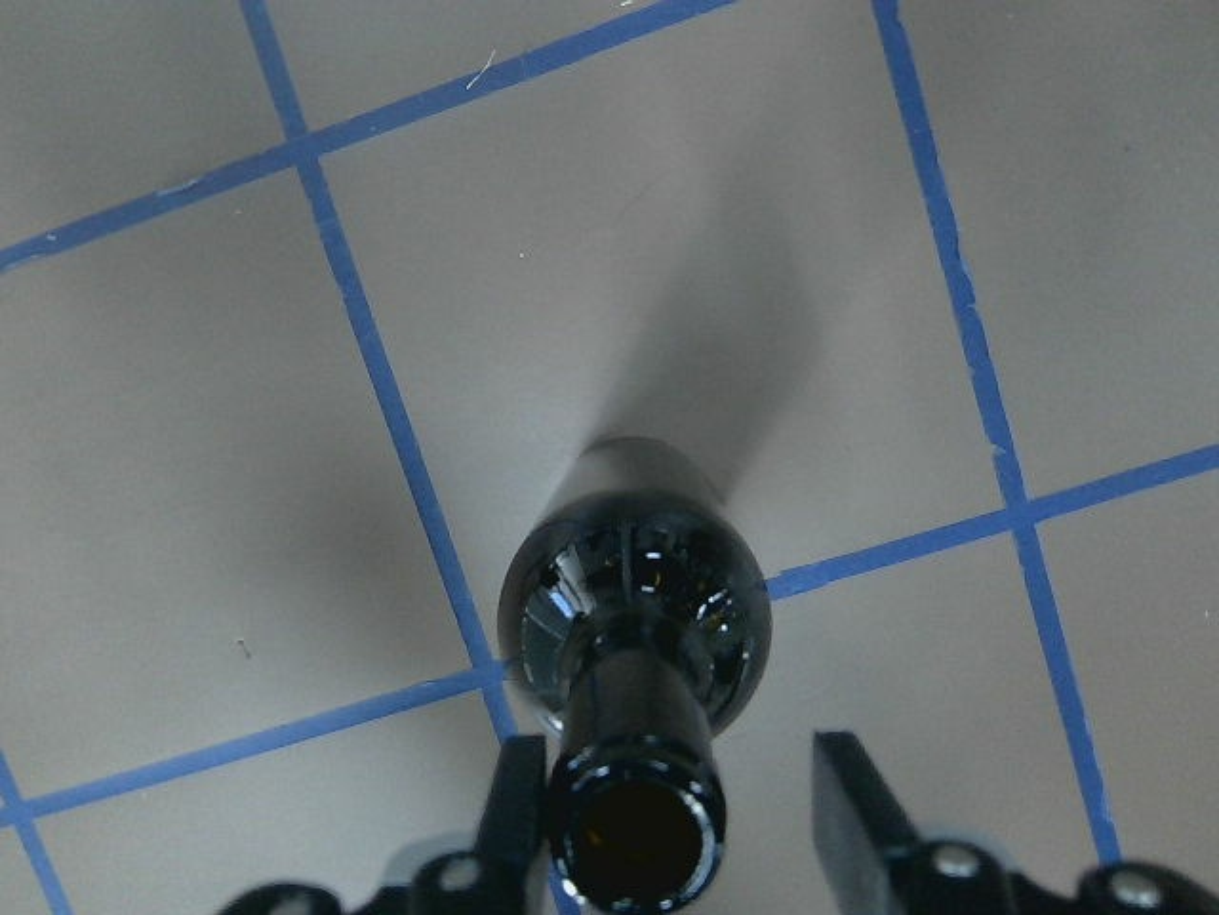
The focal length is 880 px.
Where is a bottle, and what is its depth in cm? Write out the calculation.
Pixel: (633, 599)
Edges: (534, 701), (769, 643)
Apparent span = sqrt((769 - 534)^2 + (701 - 643)^2) = 242 px
Actual span: about 6.3 cm
Distance = focal length * actual span / apparent span = 880 * 6.3 / 242 = 22.9 cm
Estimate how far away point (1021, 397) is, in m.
0.36
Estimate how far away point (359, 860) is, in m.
0.41
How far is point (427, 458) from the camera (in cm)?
38.0
